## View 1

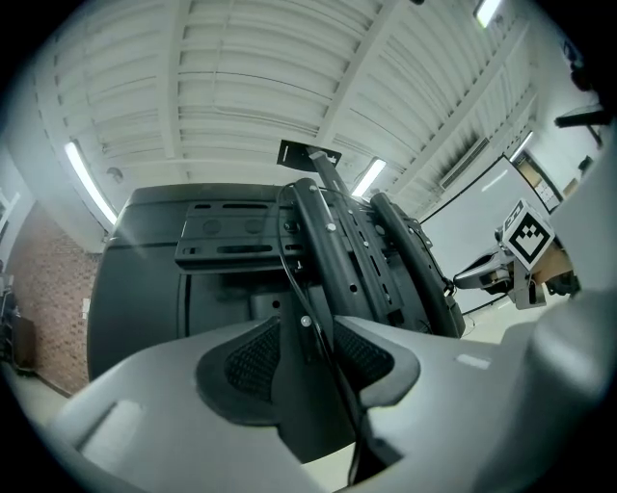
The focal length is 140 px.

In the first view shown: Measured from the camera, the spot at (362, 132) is 1.401 metres away.
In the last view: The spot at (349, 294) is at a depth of 0.164 metres.
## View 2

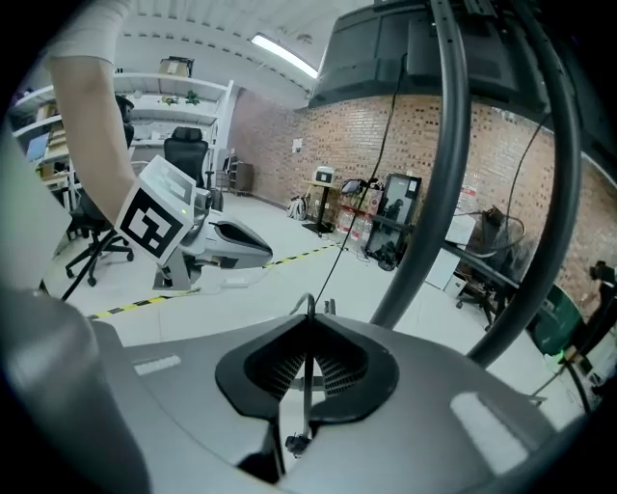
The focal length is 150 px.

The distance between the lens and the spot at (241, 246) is 0.178 metres.
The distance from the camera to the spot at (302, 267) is 1.234 metres.
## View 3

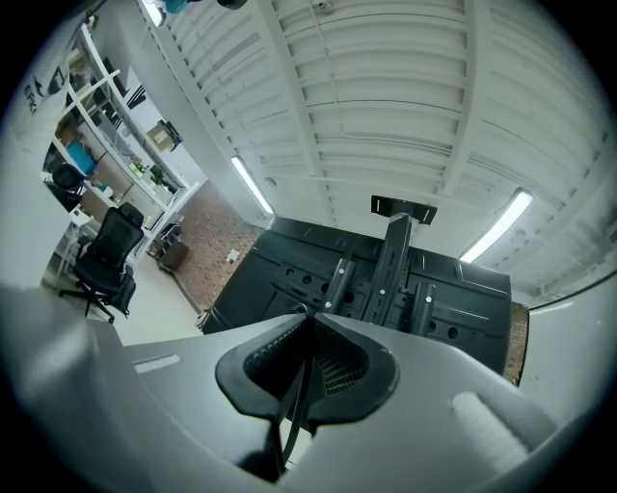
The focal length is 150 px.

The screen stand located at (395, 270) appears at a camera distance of 0.365 metres.
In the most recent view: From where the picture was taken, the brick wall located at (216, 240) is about 3.585 metres away.
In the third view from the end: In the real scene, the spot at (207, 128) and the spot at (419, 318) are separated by 1.963 metres, point to point.
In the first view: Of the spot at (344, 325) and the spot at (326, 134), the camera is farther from the spot at (326, 134).
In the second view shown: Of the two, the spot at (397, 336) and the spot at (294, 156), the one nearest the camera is the spot at (397, 336).
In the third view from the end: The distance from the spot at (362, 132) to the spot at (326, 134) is 0.559 metres.
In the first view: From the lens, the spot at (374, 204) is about 0.351 metres away.
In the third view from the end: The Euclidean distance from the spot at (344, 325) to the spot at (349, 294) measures 0.077 metres.
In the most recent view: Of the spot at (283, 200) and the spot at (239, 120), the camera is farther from the spot at (283, 200).
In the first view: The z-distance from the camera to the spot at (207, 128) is 0.995 metres.
